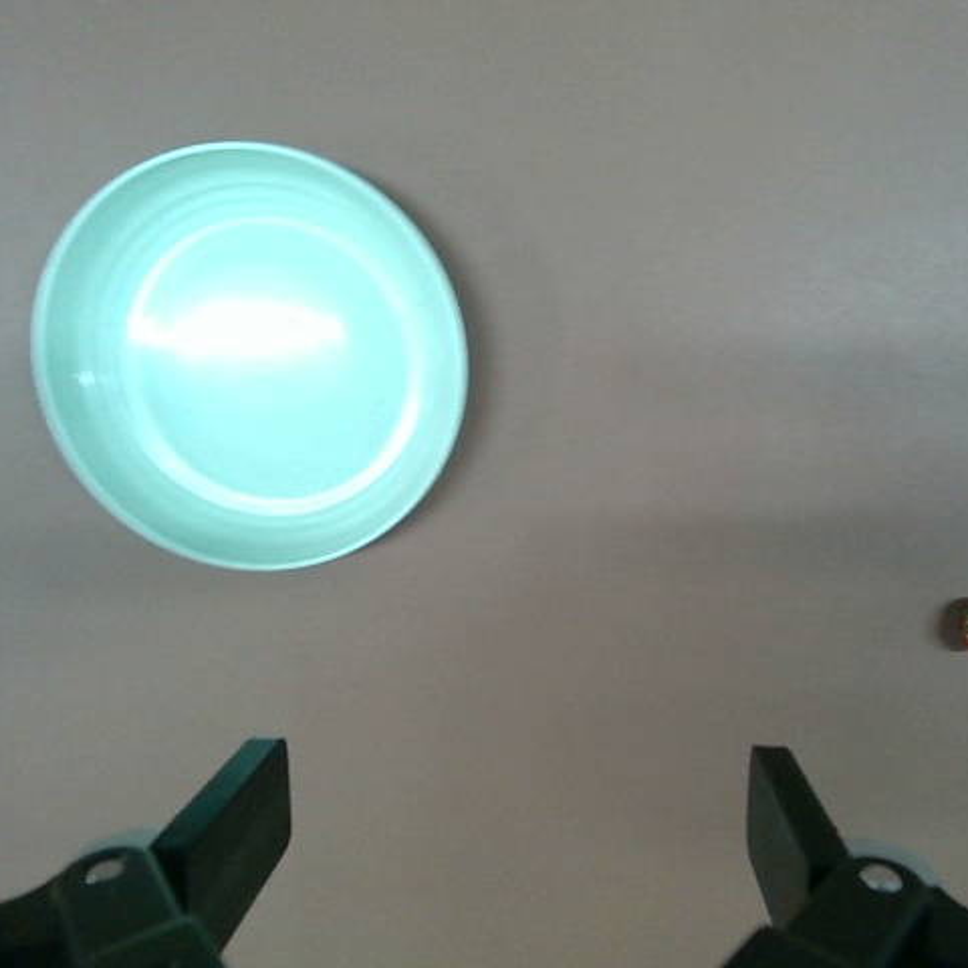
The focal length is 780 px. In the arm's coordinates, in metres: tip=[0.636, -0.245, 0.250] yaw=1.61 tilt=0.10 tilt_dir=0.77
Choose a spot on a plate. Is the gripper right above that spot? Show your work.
Plate: at (251, 357)
Where the gripper would land: (518, 535)
Offset right in the picture ≈ -0.129 m
Offset up in the picture ≈ 0.095 m
Picture right, in the arm's axes = (cos(yaw), sin(yaw)) = (cos(1.61), sin(1.61)) = (-0.039, 0.999)
Picture up, in the arm's axes = (-sin(yaw), cos(yaw)) = (-0.999, -0.039)
Move = offset right × picture right + offset up × picture up = -0.129 × (-0.039, 0.999) + 0.095 × (-0.999, -0.039) = (-0.090, -0.133) m
Goal = tip + move = (0.636, -0.245) + (-0.090, -0.133) = (0.546, -0.378) m
Length of the move = √((-0.090)² + (-0.133)²) = 0.161 m
Lined up (within 0.02 m)? 0.161 ≥ 0.02, so no
